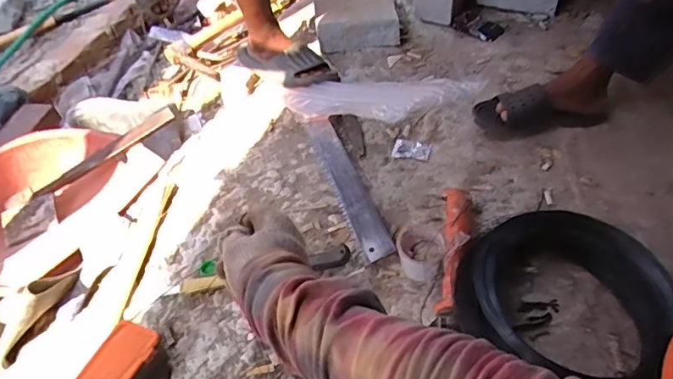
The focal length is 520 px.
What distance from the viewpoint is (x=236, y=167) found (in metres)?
1.04

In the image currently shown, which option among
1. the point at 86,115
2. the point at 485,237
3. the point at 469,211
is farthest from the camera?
the point at 86,115

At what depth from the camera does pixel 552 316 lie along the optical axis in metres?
0.77

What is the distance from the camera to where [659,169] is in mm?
888

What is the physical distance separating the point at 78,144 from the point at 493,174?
87.7 cm

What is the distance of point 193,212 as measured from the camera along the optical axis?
0.98m

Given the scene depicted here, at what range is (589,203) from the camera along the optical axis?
2.906 ft

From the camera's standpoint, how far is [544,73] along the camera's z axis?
3.555 ft

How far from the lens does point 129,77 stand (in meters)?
1.45

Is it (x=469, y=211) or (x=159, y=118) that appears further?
(x=159, y=118)

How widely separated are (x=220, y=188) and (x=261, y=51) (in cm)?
36.1

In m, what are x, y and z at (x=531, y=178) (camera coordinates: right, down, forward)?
(0.349, -0.020, 0.923)

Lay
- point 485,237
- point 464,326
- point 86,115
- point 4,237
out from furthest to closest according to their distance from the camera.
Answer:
1. point 86,115
2. point 4,237
3. point 485,237
4. point 464,326

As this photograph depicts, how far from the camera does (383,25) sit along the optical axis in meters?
1.18

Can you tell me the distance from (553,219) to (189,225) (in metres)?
0.63

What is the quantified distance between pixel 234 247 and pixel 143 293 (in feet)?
1.57

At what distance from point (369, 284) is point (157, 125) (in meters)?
0.60

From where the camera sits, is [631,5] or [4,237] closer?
[631,5]

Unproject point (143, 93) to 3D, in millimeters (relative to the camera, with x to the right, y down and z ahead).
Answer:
(-511, -255, 1412)

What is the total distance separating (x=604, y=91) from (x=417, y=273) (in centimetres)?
50.1

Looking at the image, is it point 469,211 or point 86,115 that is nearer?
point 469,211

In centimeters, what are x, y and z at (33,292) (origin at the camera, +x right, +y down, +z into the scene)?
(-45.6, 15.5, 81.1)

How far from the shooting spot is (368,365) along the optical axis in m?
0.35
